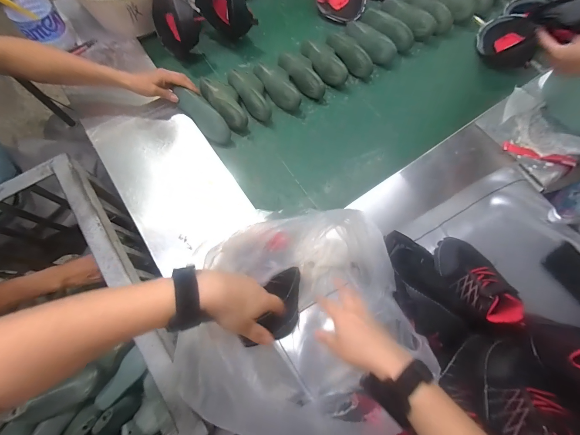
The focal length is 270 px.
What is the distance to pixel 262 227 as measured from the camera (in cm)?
40.4

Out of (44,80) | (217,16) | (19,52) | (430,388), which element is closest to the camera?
(430,388)

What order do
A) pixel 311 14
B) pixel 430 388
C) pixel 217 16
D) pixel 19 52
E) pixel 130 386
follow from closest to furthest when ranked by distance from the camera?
pixel 430 388 < pixel 19 52 < pixel 130 386 < pixel 217 16 < pixel 311 14

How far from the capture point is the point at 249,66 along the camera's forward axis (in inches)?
31.90

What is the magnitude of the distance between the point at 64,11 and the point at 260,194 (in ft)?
2.81

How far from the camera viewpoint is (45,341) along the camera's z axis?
0.698 ft

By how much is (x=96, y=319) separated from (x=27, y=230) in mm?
681

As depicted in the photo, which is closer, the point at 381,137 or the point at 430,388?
the point at 430,388

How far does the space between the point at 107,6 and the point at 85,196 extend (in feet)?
1.80

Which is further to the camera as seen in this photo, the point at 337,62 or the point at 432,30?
the point at 432,30

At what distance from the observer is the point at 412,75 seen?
81.4 cm

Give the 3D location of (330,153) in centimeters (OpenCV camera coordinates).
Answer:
(10.6, -16.8, 69.2)

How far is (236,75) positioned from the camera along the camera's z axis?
718 mm

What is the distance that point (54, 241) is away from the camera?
756 millimetres

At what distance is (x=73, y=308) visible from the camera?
0.23 metres

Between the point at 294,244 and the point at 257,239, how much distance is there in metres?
0.07

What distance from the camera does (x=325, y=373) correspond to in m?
0.47

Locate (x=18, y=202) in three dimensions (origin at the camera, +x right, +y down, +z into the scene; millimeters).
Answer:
(-703, -40, 686)

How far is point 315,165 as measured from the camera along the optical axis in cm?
68.5

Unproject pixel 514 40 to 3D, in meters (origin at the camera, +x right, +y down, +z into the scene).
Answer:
(0.684, -0.540, 0.807)

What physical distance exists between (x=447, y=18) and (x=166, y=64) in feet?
2.85

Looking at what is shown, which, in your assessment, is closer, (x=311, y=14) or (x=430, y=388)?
(x=430, y=388)

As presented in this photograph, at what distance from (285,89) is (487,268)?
626 millimetres
